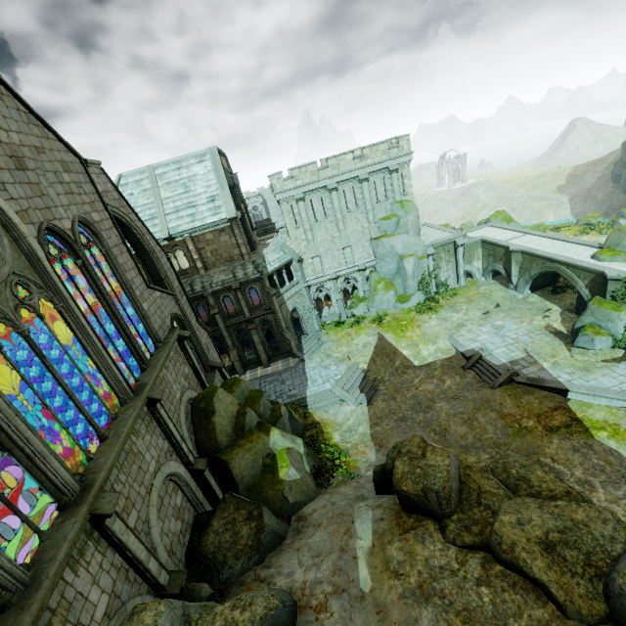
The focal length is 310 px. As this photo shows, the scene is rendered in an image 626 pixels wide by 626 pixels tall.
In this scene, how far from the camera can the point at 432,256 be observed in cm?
3434

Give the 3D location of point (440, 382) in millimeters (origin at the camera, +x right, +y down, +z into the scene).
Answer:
(10291, 5638, 25234)

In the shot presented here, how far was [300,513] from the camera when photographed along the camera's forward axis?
1470cm

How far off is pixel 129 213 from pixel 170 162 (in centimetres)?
1381

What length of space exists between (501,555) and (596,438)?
47.7 feet

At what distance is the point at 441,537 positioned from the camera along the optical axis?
1019 cm

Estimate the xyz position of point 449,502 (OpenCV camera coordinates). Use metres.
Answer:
(4.69, 6.51, 10.77)

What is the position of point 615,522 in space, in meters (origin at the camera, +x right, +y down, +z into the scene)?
(8.40, 5.82, 8.69)

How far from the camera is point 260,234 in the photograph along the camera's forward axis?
140ft

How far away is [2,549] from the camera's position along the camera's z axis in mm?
15789

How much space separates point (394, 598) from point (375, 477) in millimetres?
5521

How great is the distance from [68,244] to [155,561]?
1166 centimetres

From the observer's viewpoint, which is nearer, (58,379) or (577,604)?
(577,604)

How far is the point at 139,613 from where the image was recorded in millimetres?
8117

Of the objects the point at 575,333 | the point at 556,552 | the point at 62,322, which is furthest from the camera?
the point at 575,333

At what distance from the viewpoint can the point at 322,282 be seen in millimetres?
33594

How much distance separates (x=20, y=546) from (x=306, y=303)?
2644 cm

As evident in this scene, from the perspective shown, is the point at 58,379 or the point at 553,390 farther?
the point at 553,390

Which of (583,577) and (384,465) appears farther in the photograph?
(384,465)

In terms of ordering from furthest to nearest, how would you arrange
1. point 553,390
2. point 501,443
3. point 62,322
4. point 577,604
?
point 553,390 > point 501,443 > point 62,322 > point 577,604

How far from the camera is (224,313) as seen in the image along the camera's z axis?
1171 inches

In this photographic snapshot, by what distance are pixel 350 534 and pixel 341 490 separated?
4048mm

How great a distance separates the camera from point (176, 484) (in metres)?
13.8
